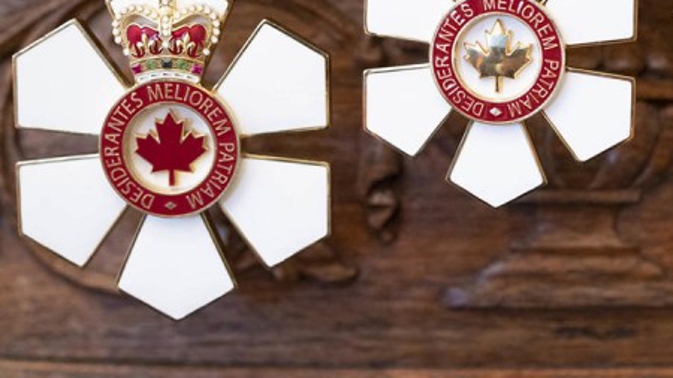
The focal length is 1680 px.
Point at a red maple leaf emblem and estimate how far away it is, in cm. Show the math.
Pixel: (171, 147)
Edge pixels: (138, 145), (204, 150)
Apparent size = sqrt((204 - 138)**2 + (150 - 145)**2) = 66 px
Physical size ~ 1.2 cm
Distance = focal length * physical size / apparent size = 1680 * 1.2 / 66 = 30.5 cm
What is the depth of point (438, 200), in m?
0.347
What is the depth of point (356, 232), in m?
0.347
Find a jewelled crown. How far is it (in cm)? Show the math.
Pixel: (166, 39)
Edge pixels: (114, 38), (217, 39)
Apparent size = sqrt((217 - 114)**2 + (39 - 38)**2) = 103 px
Physical size ~ 1.9 cm
Distance = focal length * physical size / apparent size = 1680 * 1.9 / 103 = 31.0 cm
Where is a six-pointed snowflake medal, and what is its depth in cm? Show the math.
Pixel: (171, 142)
Edge pixels: (60, 29), (284, 256)
Apparent size = sqrt((284 - 60)**2 + (256 - 29)**2) = 319 px
Physical size ~ 5.9 cm
Distance = focal length * physical size / apparent size = 1680 * 5.9 / 319 = 31.1 cm
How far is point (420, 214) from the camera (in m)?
0.347
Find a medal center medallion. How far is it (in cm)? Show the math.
Pixel: (169, 148)
Edge pixels: (108, 115), (231, 181)
Apparent size = sqrt((231 - 108)**2 + (181 - 115)**2) = 140 px
Physical size ~ 2.5 cm
Distance = focal length * physical size / apparent size = 1680 * 2.5 / 140 = 30.0 cm
